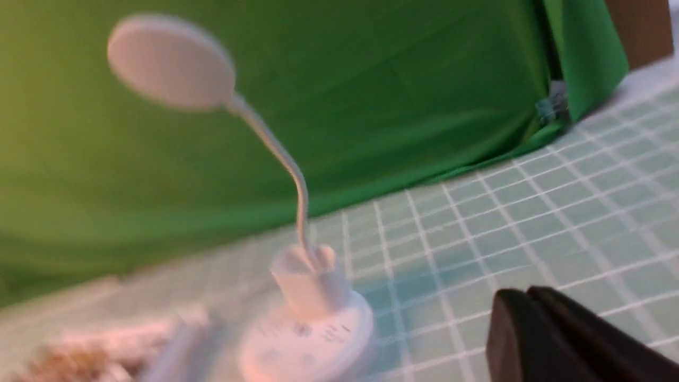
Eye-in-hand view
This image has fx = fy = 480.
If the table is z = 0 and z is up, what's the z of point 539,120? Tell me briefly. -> Point 539,120 is 0.024m above the table.
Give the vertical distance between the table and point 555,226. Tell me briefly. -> Relative to the table, the height of point 555,226 is 0.000m.
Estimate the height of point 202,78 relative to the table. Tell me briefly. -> Measured up from the table, point 202,78 is at 0.278m.
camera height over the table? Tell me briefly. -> The camera is 0.341m above the table.
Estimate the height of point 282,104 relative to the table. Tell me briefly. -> Point 282,104 is 0.160m above the table.
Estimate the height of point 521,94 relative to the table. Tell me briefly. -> Relative to the table, the height of point 521,94 is 0.065m.
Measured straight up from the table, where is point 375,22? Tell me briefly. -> Relative to the table, the height of point 375,22 is 0.212m.
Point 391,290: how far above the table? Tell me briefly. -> Measured up from the table, point 391,290 is at 0.000m.
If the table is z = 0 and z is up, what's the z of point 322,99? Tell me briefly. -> Point 322,99 is 0.148m above the table.
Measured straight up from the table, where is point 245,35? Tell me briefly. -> Relative to the table, the height of point 245,35 is 0.253m.
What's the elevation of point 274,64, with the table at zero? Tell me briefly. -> Point 274,64 is 0.209m above the table.
